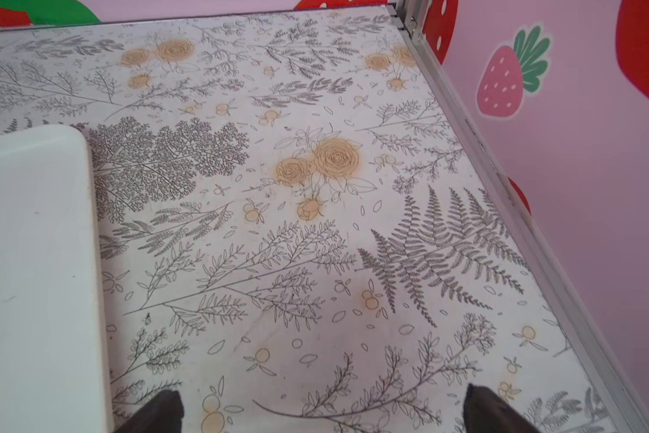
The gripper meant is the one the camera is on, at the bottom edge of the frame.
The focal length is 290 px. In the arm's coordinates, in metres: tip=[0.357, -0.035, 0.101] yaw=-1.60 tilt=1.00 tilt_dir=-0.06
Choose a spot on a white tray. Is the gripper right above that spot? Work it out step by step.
White tray: pixel (8, 386)
Where the gripper would land: (315, 417)
Gap right in the image ~ -0.177 m
Gap up in the image ~ 0.012 m
Image right, in the arm's axes = (cos(yaw), sin(yaw)) = (cos(-1.60), sin(-1.60)) = (-0.029, -1.000)
Image up, in the arm's axes = (-sin(yaw), cos(yaw)) = (1.000, -0.029)
Move = gap right * image right + gap up * image up = -0.177 * (-0.029, -1.000) + 0.012 * (1.000, -0.029) = (0.017, 0.177) m
Target = tip + move = (0.357, -0.035) + (0.017, 0.177) = (0.374, 0.142) m
Length of the move = sqrt(0.017**2 + 0.177**2) = 0.178 m
Lined up (within 0.02 m)? 0.178 >= 0.02, so no
